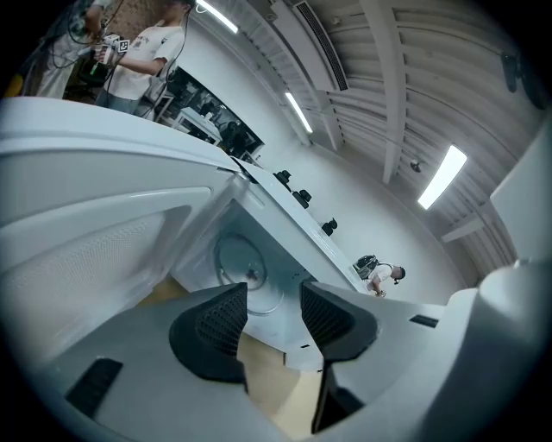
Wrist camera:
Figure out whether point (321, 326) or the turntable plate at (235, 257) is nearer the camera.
point (321, 326)
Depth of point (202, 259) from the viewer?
0.24m
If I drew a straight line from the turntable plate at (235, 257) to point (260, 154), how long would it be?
4.73m
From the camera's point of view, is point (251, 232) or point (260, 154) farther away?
point (260, 154)
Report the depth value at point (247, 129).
3.23m
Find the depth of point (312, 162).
3.60m
